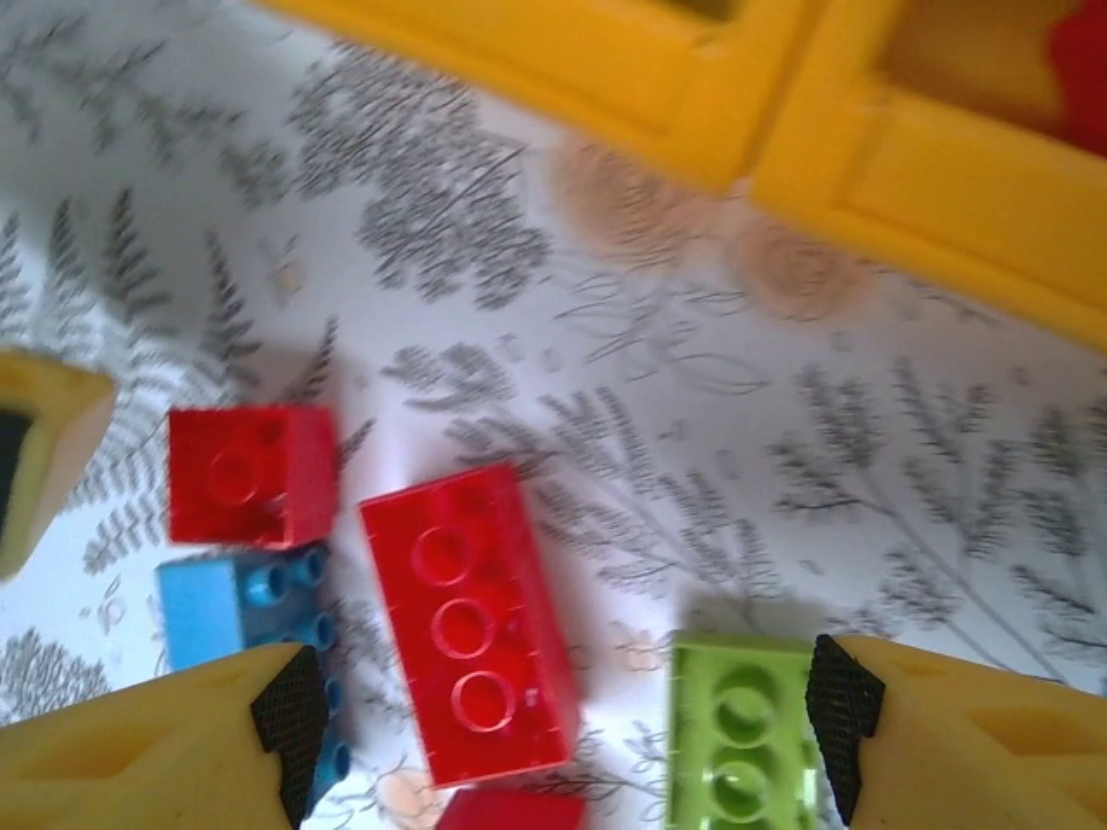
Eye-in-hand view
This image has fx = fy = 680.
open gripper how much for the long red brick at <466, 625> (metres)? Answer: 0.037 m or so.
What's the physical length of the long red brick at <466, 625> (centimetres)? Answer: Roughly 6.4 cm.
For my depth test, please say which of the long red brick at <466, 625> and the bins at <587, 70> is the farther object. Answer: The long red brick is further.
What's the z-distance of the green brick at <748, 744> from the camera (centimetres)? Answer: It's about 14.2 cm away.
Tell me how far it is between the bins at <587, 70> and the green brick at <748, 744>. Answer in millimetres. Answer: 139 mm or so.
